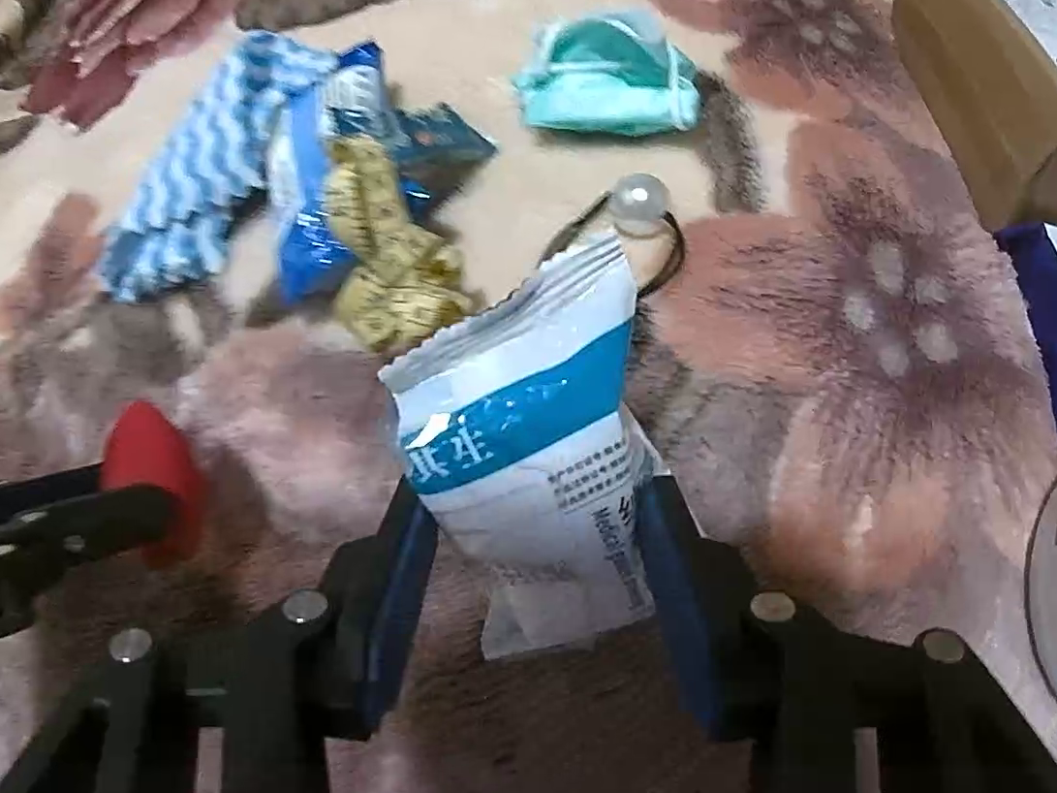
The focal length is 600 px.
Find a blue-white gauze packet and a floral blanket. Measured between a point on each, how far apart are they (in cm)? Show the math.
Blue-white gauze packet: pixel (525, 450), depth ≈ 10.3 cm
Floral blanket: pixel (837, 379), depth ≈ 17.8 cm
Gap in the image plane ≈ 10.2 cm
Depth gap = 17.8 − 10.3 = 7.5 cm
Total distance = √(gap in the image plane² + depth gap²) = √(10.2² + 7.5²) = 12.7 cm
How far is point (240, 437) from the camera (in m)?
0.220
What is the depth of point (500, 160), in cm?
25.4
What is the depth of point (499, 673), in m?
0.158
